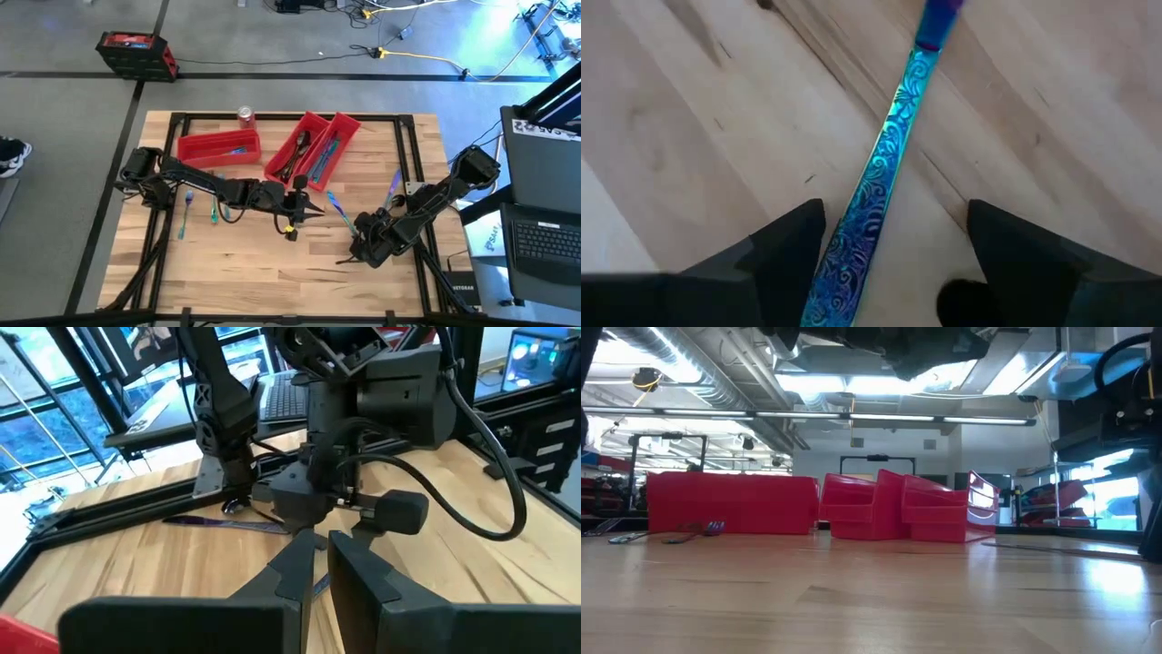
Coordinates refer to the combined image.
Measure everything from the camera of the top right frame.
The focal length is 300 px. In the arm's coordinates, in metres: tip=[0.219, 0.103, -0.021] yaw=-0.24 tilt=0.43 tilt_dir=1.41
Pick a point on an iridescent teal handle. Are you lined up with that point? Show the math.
Iridescent teal handle: at (872, 190)
Spot straight below the gripper: (899, 212)
Gap right in the image ~ -0.010 m
Gap up in the image ~ 0.008 m
Image right, in the arm's axes = (cos(yaw), sin(yaw)) = (cos(-0.24), sin(-0.24)) = (0.971, -0.238)
Image up, in the arm's axes = (-sin(yaw), cos(yaw)) = (0.238, 0.971)
Move = gap right * image right + gap up * image up = -0.010 * (0.971, -0.238) + 0.008 * (0.238, 0.971) = (-0.008, 0.010) m
New position = tip + move = (0.219, 0.103) + (-0.008, 0.010) = (0.211, 0.113) m
Length of the move = sqrt((-0.008)**2 + 0.010**2) = 0.013 m
Lined up (within 0.02 m)? 0.013 < 0.02, so yes
